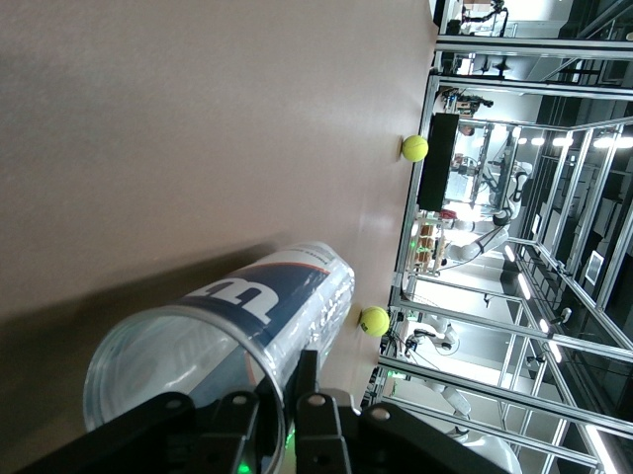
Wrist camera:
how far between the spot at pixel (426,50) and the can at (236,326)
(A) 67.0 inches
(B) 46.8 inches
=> B
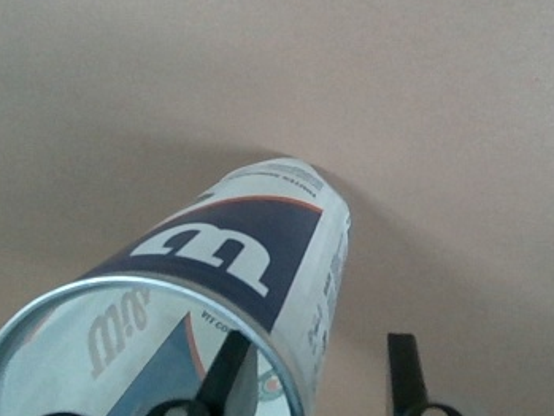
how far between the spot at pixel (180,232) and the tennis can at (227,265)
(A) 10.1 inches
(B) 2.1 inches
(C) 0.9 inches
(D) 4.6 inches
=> C
